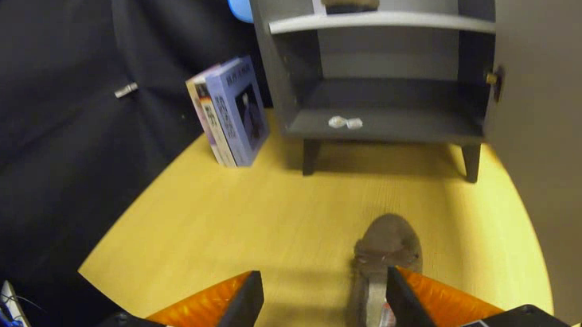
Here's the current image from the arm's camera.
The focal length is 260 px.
the spot at <369, 112> distance to camera	48.1 cm.
more remote of the small knob at <493, 79> and the spot at <195, 81>	The spot at <195, 81>.
line length the dark grey shoe cabinet at <377, 13> to the box at <231, 109>	34.6 cm.
the box at <231, 109> z distance from camera	51.7 cm.
the dark grey shoe cabinet at <377, 13> or the spot at <166, 319> nearer camera	The spot at <166, 319>.
